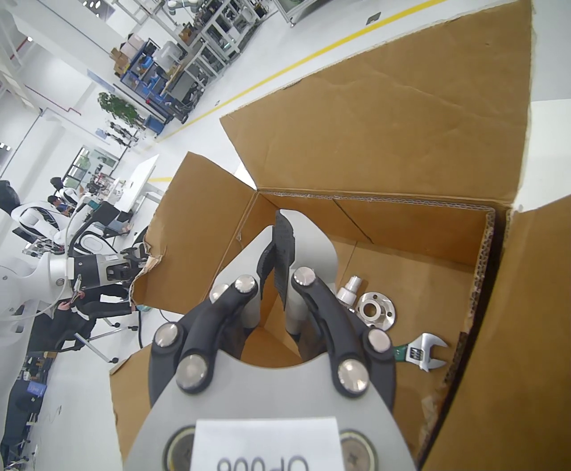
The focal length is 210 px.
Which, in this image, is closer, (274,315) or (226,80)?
(274,315)

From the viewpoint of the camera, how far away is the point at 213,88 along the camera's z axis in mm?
4359

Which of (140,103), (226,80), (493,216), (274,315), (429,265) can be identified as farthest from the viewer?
(140,103)

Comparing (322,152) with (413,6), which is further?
(413,6)

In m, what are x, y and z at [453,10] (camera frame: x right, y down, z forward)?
(1.172, -1.428, 1.213)

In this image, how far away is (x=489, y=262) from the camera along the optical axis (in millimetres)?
142

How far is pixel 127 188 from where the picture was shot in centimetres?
210.6

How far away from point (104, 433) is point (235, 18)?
6449mm

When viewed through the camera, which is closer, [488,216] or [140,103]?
[488,216]

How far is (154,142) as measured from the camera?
5.386m

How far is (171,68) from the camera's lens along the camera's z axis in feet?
14.597

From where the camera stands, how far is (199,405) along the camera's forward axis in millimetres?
51

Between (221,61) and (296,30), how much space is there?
2177mm

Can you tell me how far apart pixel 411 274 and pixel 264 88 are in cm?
295.6

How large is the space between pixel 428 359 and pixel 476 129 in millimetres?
263

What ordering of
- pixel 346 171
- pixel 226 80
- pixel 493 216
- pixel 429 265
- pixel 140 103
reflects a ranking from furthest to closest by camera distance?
1. pixel 140 103
2. pixel 226 80
3. pixel 429 265
4. pixel 346 171
5. pixel 493 216

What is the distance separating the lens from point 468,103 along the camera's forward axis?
0.119 metres

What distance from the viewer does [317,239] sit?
102 millimetres

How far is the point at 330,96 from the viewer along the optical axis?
17.3 cm

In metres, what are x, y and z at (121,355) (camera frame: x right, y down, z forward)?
(-1.555, 1.286, 2.056)

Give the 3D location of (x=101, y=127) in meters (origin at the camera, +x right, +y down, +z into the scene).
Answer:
(-4.475, -2.535, 5.248)

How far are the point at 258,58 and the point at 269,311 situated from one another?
13.315 ft

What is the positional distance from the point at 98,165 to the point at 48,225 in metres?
5.173
